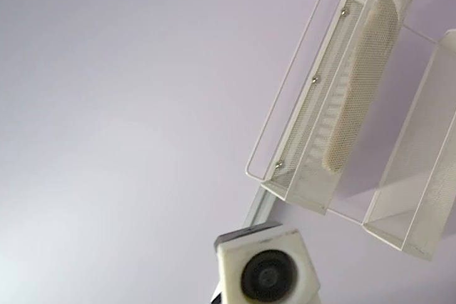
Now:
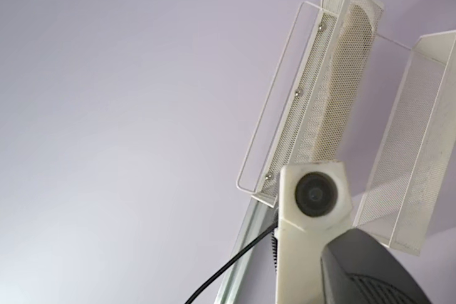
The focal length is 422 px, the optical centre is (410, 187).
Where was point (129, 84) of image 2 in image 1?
[140, 57]
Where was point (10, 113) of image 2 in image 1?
[15, 78]
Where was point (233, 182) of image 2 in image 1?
[242, 168]
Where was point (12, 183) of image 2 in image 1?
[13, 152]
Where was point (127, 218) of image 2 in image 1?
[130, 197]
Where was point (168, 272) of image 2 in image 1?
[169, 256]
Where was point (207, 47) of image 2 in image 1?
[223, 24]
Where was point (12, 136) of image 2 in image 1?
[15, 102]
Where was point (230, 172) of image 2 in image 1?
[240, 157]
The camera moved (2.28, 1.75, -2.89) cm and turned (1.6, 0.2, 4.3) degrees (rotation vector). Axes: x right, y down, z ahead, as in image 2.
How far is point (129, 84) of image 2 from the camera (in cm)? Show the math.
Same point in image 1: (140, 57)
Lens distortion: small, but non-square pixels can throw off triangulation
Depth ≈ 66.5 cm
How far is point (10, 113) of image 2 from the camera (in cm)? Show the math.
Same point in image 1: (15, 78)
Lens distortion: small, but non-square pixels can throw off triangulation
Depth ≈ 63.3 cm
